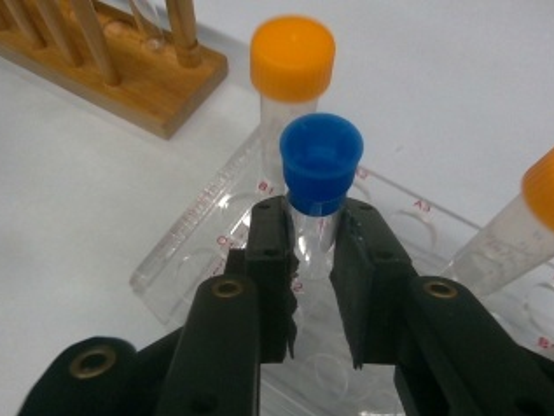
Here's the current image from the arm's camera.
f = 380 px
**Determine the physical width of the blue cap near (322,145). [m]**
My estimate is 0.012 m.

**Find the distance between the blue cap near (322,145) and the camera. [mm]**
Its depth is about 64 mm.

